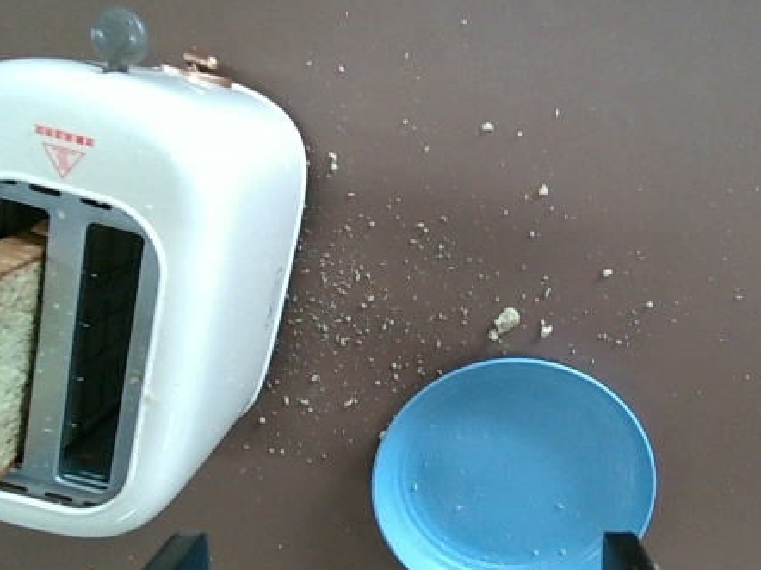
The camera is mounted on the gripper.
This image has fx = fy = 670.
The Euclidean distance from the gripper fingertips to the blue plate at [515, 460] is 323 mm.
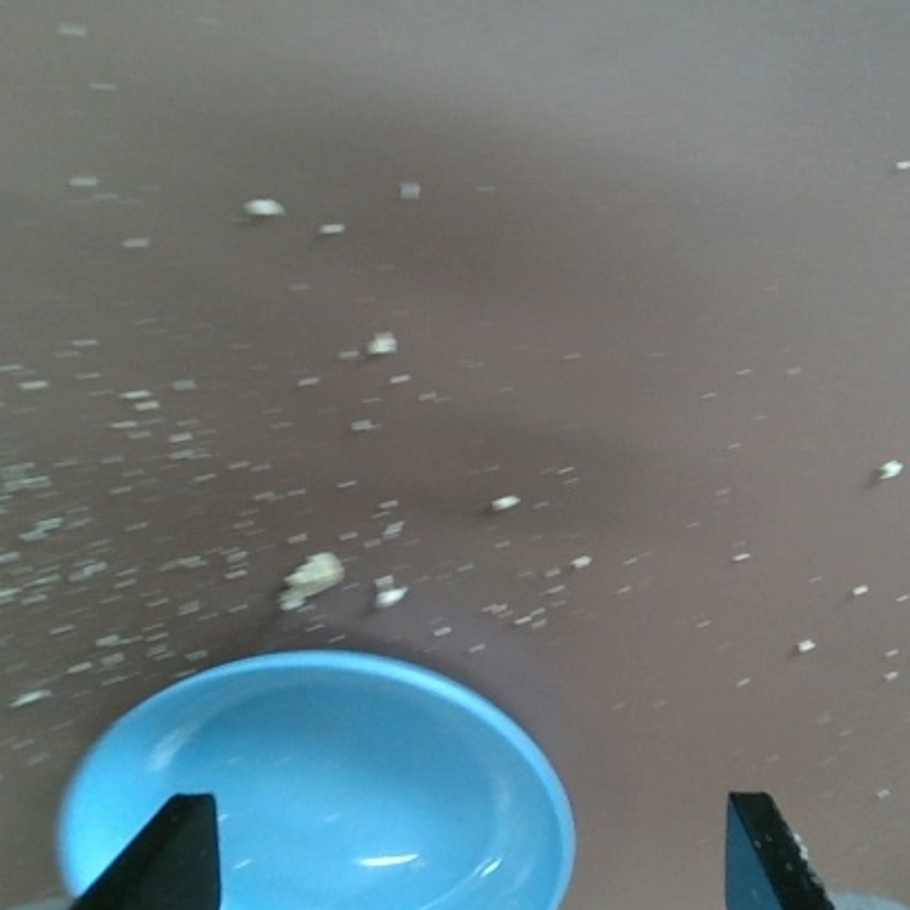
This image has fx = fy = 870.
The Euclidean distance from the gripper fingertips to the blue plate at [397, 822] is 217 mm.
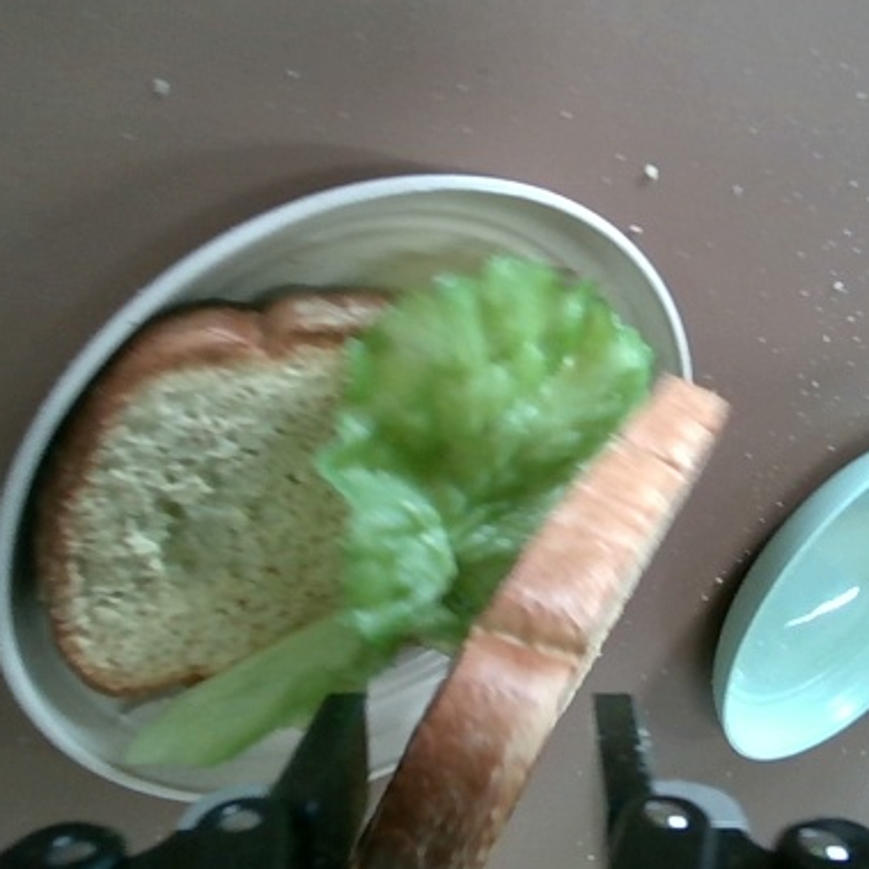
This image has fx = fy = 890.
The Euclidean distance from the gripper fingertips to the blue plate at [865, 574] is 359 mm.
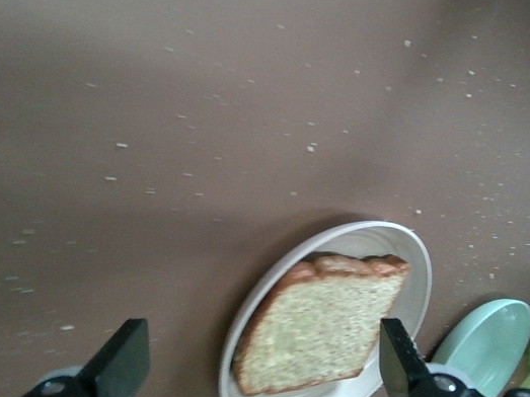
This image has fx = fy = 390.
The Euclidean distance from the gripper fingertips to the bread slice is 133 mm.
